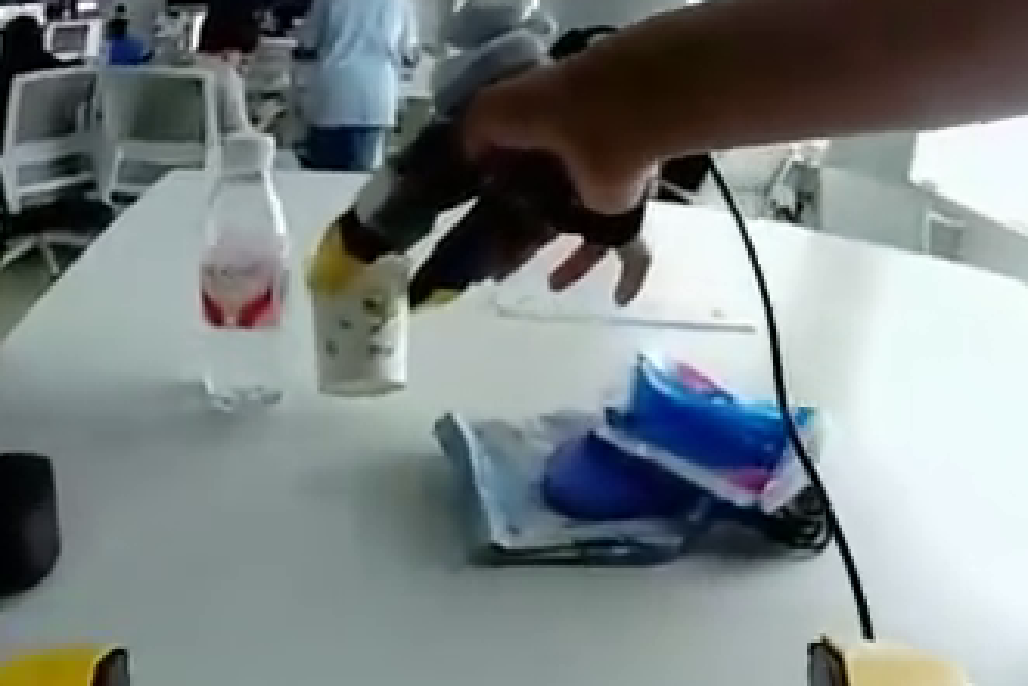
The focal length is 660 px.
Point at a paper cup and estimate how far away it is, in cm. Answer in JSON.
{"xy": [361, 324], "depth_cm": 38.5}
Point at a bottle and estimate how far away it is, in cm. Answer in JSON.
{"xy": [243, 265], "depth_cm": 36.4}
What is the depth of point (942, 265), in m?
1.32
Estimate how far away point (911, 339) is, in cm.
73.6
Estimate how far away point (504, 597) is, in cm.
30.3
